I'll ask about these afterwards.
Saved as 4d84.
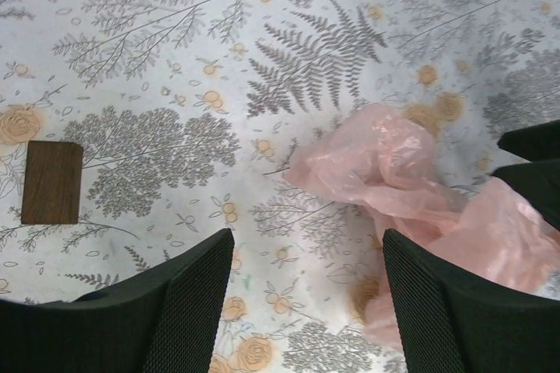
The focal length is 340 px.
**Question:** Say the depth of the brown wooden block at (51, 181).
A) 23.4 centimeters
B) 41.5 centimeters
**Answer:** A

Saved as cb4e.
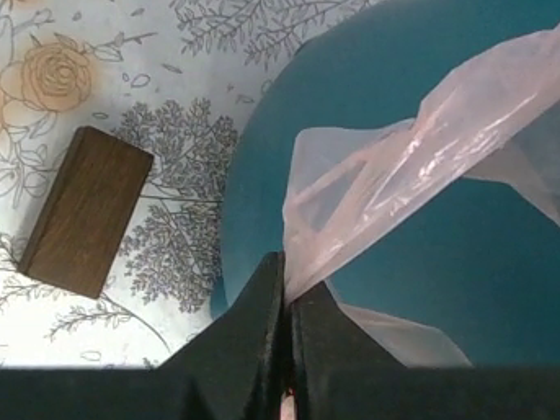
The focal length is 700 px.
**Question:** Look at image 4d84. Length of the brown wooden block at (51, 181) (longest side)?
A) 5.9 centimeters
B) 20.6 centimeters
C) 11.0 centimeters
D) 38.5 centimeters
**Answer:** A

